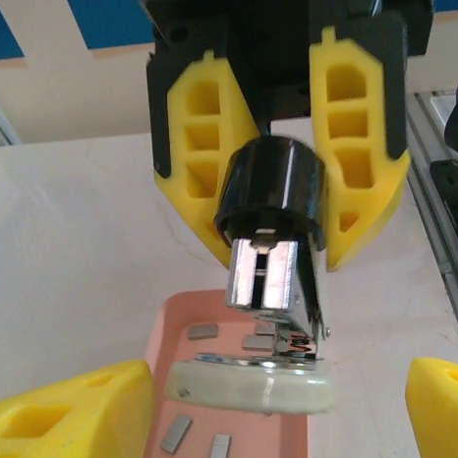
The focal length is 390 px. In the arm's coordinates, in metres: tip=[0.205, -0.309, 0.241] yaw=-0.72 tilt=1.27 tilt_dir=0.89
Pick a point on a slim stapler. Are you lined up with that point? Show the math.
Slim stapler: pixel (270, 295)
Spot straight below the gripper: below the picture
Error right in the picture: about 0.001 m
Error up in the picture: about 0.010 m
Picture right, in the arm's axes = (cos(yaw), sin(yaw)) = (cos(-0.72), sin(-0.72)) = (0.752, -0.659)
Picture up, in the arm's axes = (-sin(yaw), cos(yaw)) = (0.659, 0.752)
Move = error right * picture right + error up * picture up = 0.001 * (0.752, -0.659) + 0.010 * (0.659, 0.752) = (0.007, 0.007) m
New position = tip + move = (0.205, -0.309) + (0.007, 0.007) = (0.212, -0.302) m
Length of the move = sqrt(0.007^2 + 0.007^2) = 0.010 m
Lined up (within 0.02 m)? 0.010 < 0.02, so yes
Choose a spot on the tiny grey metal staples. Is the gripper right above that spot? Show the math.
Tiny grey metal staples: pixel (176, 433)
Spot straight below the gripper: below the picture
Error right in the picture: about -0.110 m
Error up in the picture: about 0.068 m
Picture right, in the arm's axes = (cos(yaw), sin(yaw)) = (cos(-0.72), sin(-0.72)) = (0.752, -0.659)
Picture up, in the arm's axes = (-sin(yaw), cos(yaw)) = (0.659, 0.752)
Move = error right * picture right + error up * picture up = -0.110 * (0.752, -0.659) + 0.068 * (0.659, 0.752) = (-0.038, 0.124) m
New position = tip + move = (0.205, -0.309) + (-0.038, 0.124) = (0.167, -0.185) m
Length of the move = sqrt((-0.038)^2 + 0.124^2) = 0.130 m
Lined up (within 0.02 m)? 0.130 >= 0.02, so no
